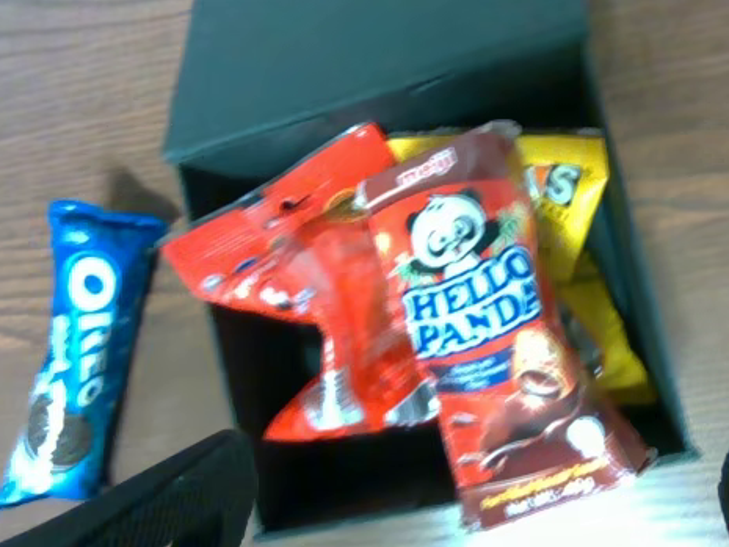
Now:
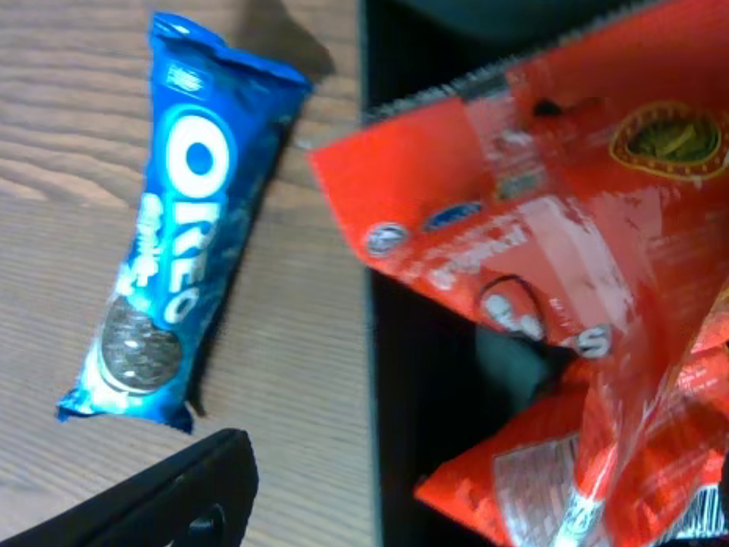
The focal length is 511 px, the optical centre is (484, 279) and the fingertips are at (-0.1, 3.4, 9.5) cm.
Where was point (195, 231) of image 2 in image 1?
[96, 334]
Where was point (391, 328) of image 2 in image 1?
[228, 339]
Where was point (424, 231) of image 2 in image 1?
[232, 273]
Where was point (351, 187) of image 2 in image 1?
[189, 259]
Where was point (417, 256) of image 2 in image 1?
[229, 286]
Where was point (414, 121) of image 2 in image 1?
[216, 222]
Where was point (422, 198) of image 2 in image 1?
[229, 258]
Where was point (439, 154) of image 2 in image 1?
[234, 236]
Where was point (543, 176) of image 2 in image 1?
[288, 236]
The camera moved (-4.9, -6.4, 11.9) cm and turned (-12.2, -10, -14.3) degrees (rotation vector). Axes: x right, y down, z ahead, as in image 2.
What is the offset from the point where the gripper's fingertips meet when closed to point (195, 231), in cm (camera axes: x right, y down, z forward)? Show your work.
Match in image 1: (96, 334)
Lens distortion: small
Corrected for the turn = (96, 334) rotated by (12.2, 10, 14.3) degrees = (227, 147)
Disparity in y = 147 - 231 = -84 px
Pixels from centre = 147 - 279 = -132 px
Depth = (focal length · move down - pixels from centre · move ahead) / disparity = (511 · (-6.4) - (-132) · 11.9) / (-84) = (-3270.4 - (-1570.8)) / (-84) = -1699.6 / (-84) = 20.2 cm
Right of the camera = (x - centre x) · depth / focal length = (195 - 484) · 20.2 / 511 = -11.4 cm
Down from the camera = (y - centre y) · depth / focal length = (231 - 279) · 20.2 / 511 = -1.9 cm
From the fingertips = (right, down, depth) - fingertips = (-11.4, -1.9, 20.2) - (-0.1, 3.4, 9.5) = (-11.3, -5.3, 10.7) cm
Between the fingers? no
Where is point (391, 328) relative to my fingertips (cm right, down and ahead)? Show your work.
Match in image 1: (228, 339)
Lens distortion: small
Corrected for the turn = (228, 339) rotated by (12.2, 10, 14.3) degrees = (336, 180)
Disparity in y = 180 - 328 = -148 px
Pixels from centre = 180 - 279 = -99 px
Depth = (focal length · move down - pixels from centre · move ahead) / disparity = (511 · (-6.4) - (-99) · 11.9) / (-148) = (-3270.4 - (-1178.1)) / (-148) = -2092.3 / (-148) = 14.1 cm
Right of the camera = (x - centre x) · depth / focal length = (391 - 484) · 14.1 / 511 = -2.6 cm
Down from the camera = (y - centre y) · depth / focal length = (328 - 279) · 14.1 / 511 = 1.4 cm
From the fingertips = (right, down, depth) - fingertips = (-2.6, 1.4, 14.1) - (-0.1, 3.4, 9.5) = (-2.5, -2.0, 4.6) cm
Between the fingers? no
